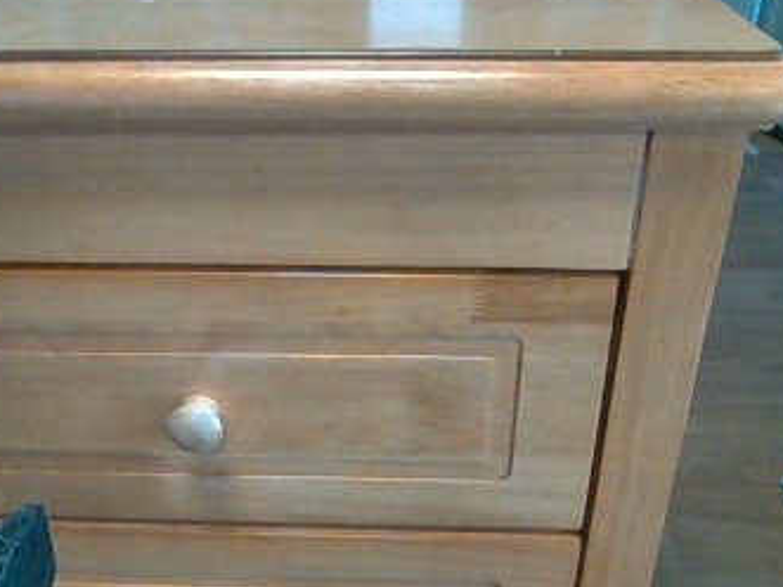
In this image, how far are the gripper's fingertips from the round pale knob @ x=197, y=424? Round it.
The fingertips are 13 inches from the round pale knob @ x=197, y=424.
